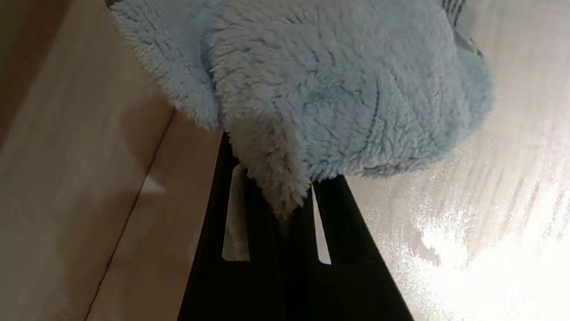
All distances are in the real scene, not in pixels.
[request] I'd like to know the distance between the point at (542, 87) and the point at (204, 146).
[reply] Estimated: 229 mm.
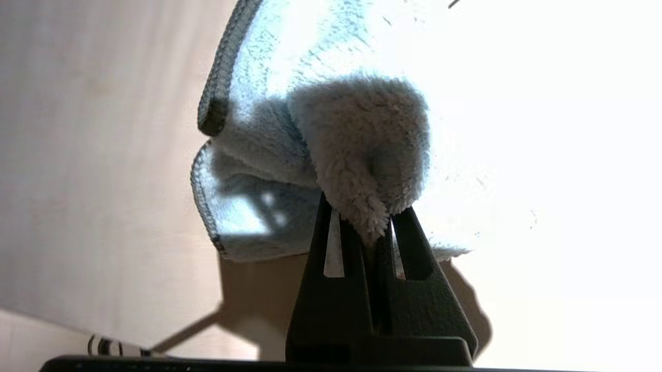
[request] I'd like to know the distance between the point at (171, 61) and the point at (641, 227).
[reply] Estimated: 254 mm.
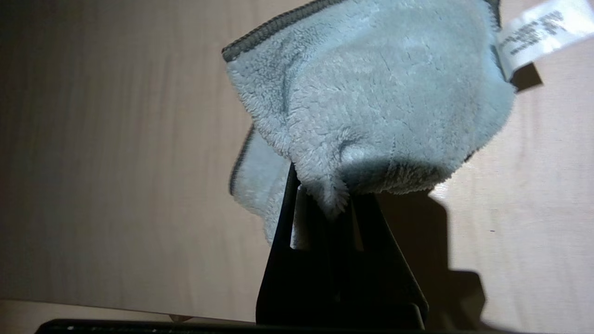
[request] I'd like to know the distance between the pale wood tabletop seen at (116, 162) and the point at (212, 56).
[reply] Estimated: 120 mm.
